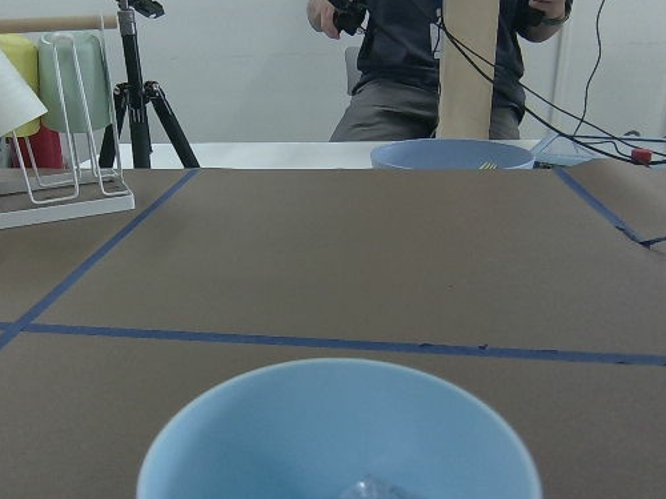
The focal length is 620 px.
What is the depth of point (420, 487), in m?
0.19
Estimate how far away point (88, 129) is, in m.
0.59
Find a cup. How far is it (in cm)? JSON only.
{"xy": [340, 465], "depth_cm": 20.3}
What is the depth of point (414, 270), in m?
0.43
